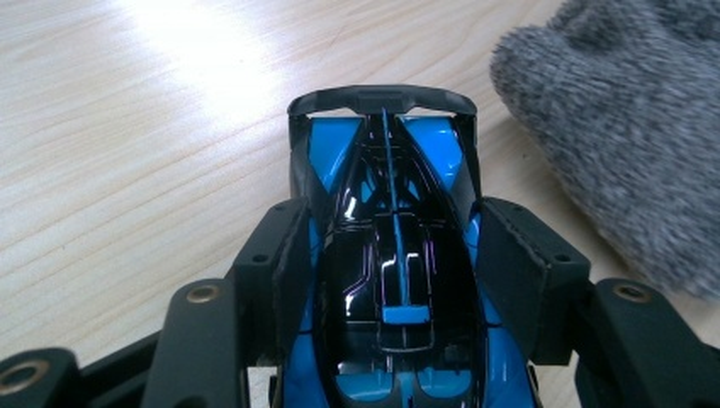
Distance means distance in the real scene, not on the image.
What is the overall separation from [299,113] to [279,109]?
71 millimetres

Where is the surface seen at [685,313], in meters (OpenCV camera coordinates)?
(0.115, 0.039, 0.129)

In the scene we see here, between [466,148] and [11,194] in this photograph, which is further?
[11,194]

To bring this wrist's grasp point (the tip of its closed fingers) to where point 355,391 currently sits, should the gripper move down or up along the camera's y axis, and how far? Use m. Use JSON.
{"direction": "down", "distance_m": 0.031}

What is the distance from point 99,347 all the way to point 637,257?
182 mm

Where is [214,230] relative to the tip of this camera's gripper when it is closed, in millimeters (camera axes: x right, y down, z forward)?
(-65, 2, 27)

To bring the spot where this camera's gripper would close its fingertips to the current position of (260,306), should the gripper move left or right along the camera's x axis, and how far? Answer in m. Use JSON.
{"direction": "left", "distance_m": 0.028}

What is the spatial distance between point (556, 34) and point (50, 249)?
0.701 ft

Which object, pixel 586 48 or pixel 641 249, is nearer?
pixel 641 249

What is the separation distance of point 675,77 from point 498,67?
6.0 centimetres

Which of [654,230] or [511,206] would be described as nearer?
[511,206]

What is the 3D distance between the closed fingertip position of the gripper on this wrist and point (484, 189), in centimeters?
6.3

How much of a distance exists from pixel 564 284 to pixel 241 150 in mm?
138

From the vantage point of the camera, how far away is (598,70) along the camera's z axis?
0.448 feet

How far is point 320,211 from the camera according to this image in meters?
0.097

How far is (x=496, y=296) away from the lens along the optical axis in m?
0.085

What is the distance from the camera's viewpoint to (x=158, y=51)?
0.203m

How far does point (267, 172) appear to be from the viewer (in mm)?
157

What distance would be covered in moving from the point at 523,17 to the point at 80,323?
0.922 feet

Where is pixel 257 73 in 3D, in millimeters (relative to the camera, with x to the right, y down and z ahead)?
(-55, -69, 195)

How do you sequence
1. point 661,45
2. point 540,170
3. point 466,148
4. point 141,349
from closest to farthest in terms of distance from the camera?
point 141,349 → point 466,148 → point 661,45 → point 540,170

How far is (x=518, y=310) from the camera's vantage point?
0.251ft

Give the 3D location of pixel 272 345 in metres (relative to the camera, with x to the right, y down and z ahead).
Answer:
(-0.017, 0.027, 0.070)

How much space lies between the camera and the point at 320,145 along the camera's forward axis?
0.359ft

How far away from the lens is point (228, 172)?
0.514 feet

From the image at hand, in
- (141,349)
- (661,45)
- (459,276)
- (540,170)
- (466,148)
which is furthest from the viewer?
(540,170)

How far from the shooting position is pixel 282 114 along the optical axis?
0.178 m
